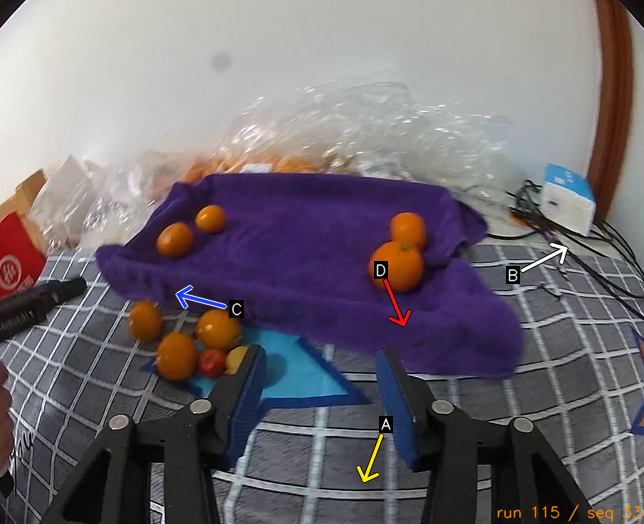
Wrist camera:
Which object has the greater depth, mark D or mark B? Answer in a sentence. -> Checking mark D against mark B, the farther from the camera turns out to be mark B.
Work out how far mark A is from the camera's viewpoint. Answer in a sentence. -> Mark A has a depth from the camera of 12.0 centimeters.
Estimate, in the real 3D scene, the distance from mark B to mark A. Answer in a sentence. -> The 3D distance between mark B and mark A comes to 34.1 centimeters.
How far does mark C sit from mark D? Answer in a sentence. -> The actual distance between mark D and mark C is close to 18.0 centimeters.
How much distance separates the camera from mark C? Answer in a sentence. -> The distance from the camera to mark C comes out to 21.9 centimeters.
